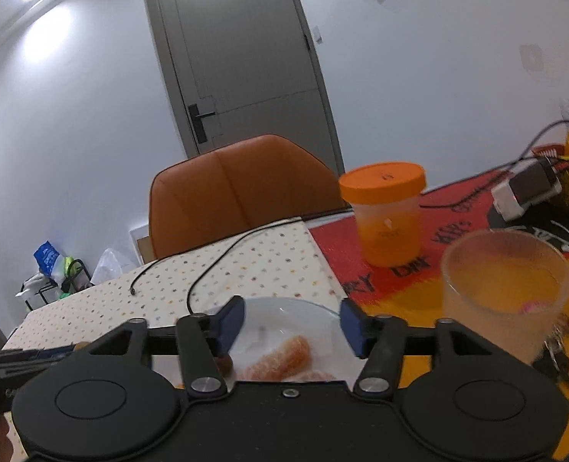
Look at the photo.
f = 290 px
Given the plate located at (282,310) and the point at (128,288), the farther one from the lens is the point at (128,288).
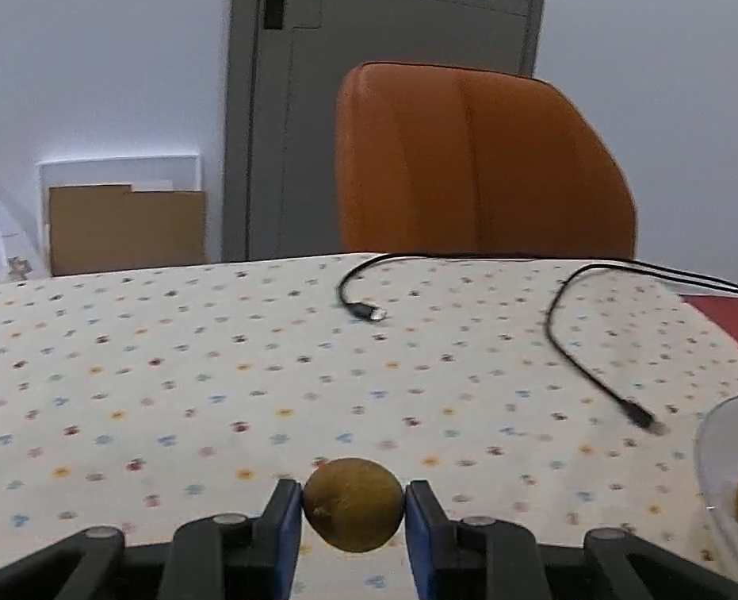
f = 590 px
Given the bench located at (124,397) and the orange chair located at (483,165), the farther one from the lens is the orange chair.
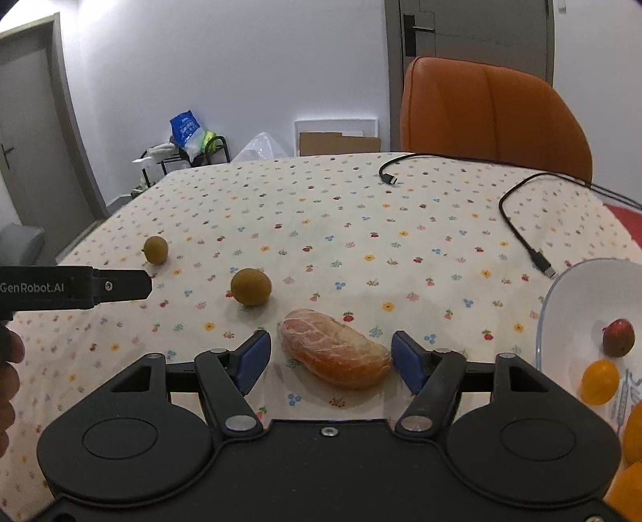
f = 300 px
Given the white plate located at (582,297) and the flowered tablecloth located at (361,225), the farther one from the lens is the flowered tablecloth.
